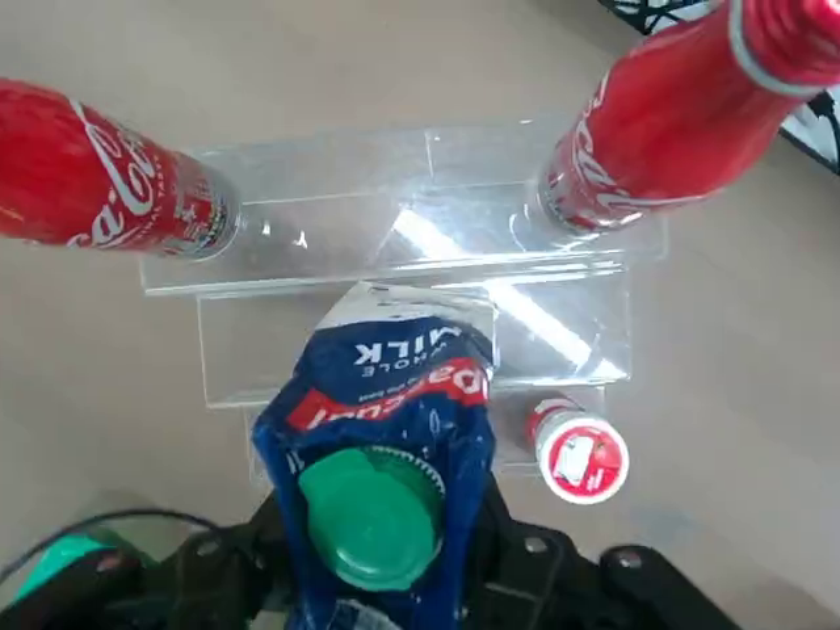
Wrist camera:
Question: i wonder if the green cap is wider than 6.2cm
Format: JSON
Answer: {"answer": false}

